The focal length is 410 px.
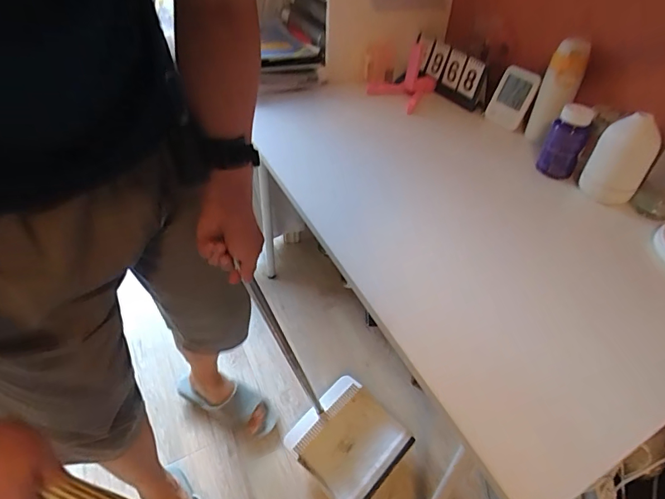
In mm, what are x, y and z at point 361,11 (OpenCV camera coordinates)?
(72, -574, 994)

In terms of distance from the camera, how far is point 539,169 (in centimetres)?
77.1

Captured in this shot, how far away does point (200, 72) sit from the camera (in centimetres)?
47.1

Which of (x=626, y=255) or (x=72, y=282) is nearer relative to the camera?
(x=72, y=282)

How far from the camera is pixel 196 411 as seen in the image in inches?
46.36

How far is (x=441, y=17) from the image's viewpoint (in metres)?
1.06

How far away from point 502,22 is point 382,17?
0.29 m

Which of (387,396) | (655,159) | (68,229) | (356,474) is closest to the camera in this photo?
(68,229)

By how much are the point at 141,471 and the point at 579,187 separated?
99.6cm

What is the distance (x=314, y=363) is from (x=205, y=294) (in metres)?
0.64

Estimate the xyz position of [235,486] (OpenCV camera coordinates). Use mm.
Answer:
(-234, 583, 1044)

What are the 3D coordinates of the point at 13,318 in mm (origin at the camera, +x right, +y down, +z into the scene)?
(-366, 80, 518)

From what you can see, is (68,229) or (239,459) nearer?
(68,229)

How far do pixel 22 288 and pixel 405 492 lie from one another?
3.076 feet

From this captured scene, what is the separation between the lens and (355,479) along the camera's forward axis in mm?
979

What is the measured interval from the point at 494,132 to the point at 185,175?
720mm

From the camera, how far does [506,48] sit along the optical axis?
3.028 feet

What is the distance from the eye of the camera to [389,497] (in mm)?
1024

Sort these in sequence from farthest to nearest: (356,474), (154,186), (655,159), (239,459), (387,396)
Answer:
(387,396), (239,459), (356,474), (655,159), (154,186)

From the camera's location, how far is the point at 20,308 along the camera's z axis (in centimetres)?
52.0

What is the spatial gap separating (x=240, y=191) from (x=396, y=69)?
700mm

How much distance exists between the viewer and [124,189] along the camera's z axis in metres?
0.56

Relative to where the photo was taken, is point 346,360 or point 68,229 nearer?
point 68,229
